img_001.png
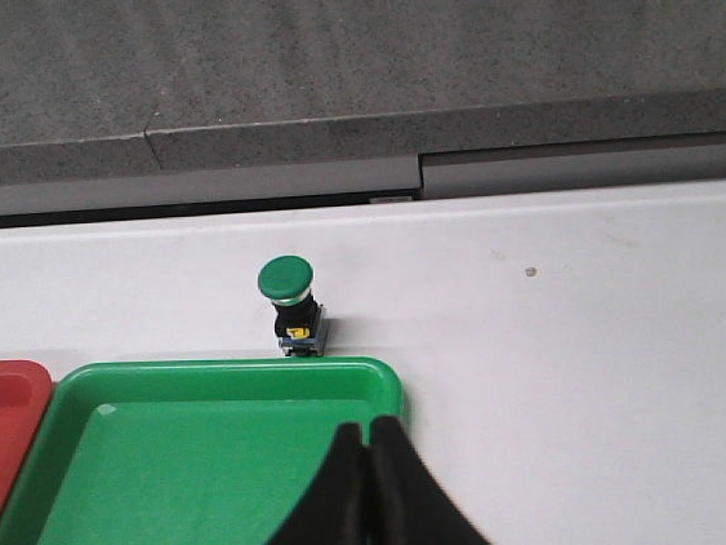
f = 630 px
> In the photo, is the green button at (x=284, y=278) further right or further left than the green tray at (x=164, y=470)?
right
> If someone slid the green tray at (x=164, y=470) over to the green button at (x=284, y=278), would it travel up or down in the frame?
up
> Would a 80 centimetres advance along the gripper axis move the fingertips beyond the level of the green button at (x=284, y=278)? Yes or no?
yes
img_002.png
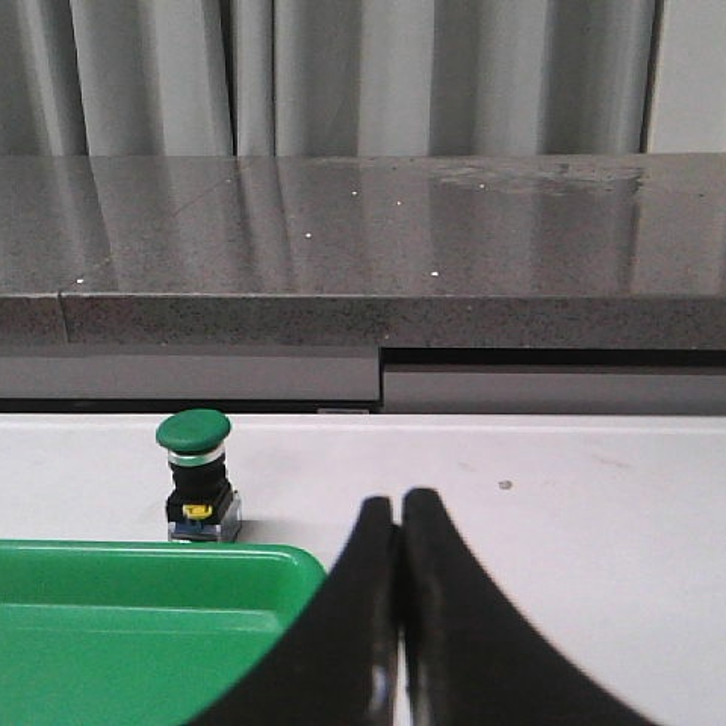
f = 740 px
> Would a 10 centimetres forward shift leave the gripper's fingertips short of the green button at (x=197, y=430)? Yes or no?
yes
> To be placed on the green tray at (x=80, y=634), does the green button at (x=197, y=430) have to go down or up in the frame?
down
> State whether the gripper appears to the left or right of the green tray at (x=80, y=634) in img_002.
right
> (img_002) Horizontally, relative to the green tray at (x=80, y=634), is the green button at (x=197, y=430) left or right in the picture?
right
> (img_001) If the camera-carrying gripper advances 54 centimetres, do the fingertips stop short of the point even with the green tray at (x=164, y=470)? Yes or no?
no
